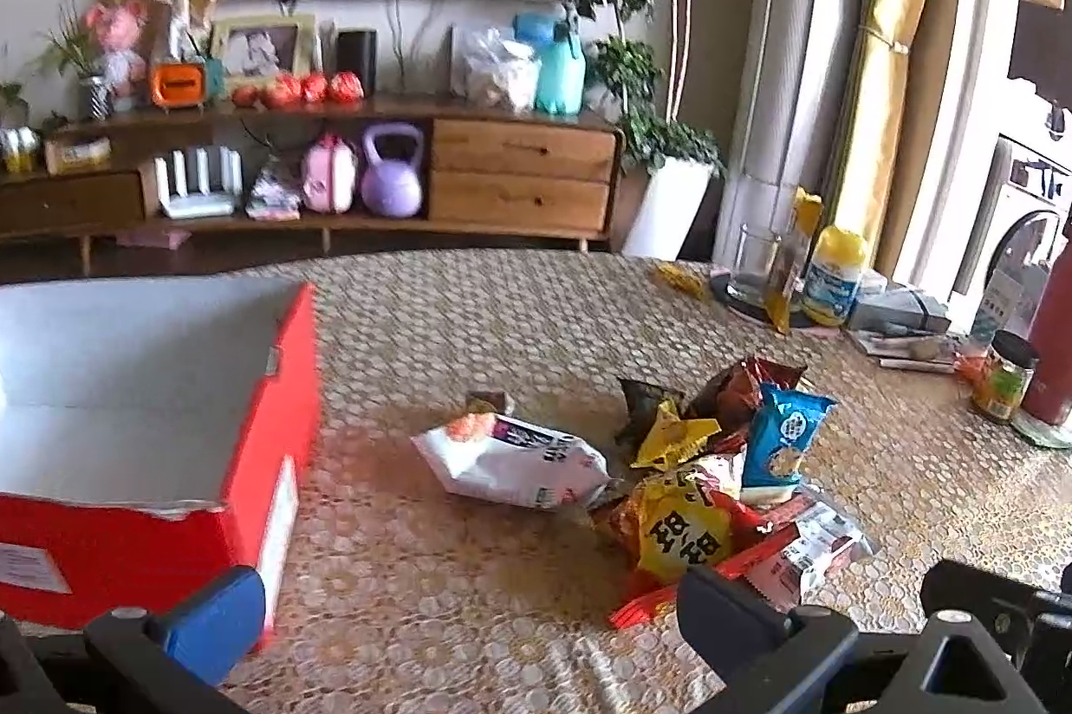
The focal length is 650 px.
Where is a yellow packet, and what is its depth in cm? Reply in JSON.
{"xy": [674, 438], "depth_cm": 40.3}
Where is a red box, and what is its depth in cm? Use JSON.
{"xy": [72, 451], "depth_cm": 40.1}
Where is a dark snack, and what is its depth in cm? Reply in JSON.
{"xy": [640, 396], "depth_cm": 45.8}
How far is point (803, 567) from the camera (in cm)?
33.0
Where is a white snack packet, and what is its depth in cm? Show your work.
Location: (496, 458)
Opposite edges: (412, 440), (608, 481)
Apparent size = √((608 − 412)² + (481 − 440)²) = 200 px
Real size ≈ 12.1 cm
Distance = focal length × real size ÷ apparent size = 650 × 12.1 ÷ 200 = 39.3 cm
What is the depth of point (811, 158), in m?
1.552
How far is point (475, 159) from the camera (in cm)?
164.4
